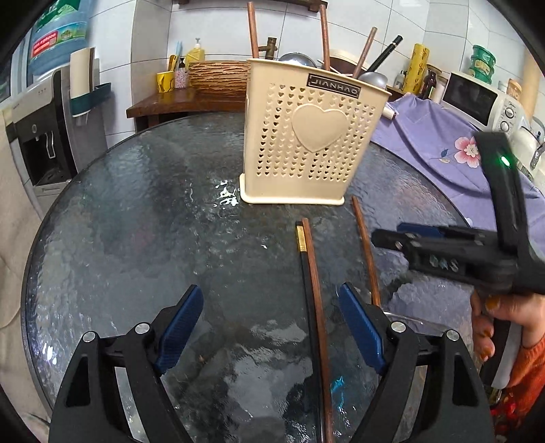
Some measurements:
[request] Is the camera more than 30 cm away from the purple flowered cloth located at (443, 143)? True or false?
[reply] true
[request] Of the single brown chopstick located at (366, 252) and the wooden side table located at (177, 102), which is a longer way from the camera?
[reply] wooden side table
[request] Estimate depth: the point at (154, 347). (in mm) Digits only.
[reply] 62
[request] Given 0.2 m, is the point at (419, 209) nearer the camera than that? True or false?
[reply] false
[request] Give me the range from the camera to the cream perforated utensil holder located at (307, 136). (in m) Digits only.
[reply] 0.180
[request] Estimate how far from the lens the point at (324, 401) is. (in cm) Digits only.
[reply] 10.6
